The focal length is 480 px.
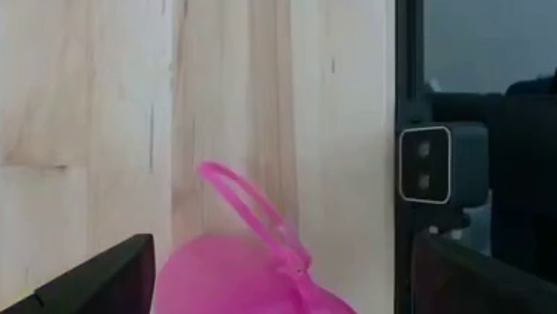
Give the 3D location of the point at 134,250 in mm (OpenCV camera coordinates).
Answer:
(-28, 18, 91)

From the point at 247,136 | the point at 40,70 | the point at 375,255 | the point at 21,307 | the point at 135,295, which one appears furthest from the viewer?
the point at 375,255

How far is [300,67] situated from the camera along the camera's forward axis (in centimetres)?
29.3

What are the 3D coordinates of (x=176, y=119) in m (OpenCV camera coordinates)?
(-0.059, -0.021, 0.270)

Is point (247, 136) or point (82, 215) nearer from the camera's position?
point (82, 215)

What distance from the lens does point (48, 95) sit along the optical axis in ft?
0.816

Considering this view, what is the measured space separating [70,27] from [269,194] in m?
0.145

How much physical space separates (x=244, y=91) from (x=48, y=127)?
0.110m

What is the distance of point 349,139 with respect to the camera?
30.2 cm

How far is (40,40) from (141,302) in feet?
0.675

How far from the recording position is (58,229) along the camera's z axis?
24.9 cm

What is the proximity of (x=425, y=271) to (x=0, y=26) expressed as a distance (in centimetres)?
24.3

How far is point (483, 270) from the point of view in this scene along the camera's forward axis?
0.088 meters

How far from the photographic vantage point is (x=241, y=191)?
0.280 meters

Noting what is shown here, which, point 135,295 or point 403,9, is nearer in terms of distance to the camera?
point 135,295

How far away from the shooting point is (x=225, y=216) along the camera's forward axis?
278mm

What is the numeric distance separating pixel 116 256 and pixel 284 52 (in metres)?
0.219

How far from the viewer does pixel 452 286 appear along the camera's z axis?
0.302 ft

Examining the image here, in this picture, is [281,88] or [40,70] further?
[281,88]

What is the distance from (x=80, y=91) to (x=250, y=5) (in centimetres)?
10.9

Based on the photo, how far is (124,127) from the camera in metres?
0.261

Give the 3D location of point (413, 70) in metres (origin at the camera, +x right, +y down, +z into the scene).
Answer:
(0.085, -0.055, 0.315)

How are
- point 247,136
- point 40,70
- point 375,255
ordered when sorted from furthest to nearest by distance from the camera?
point 375,255 → point 247,136 → point 40,70
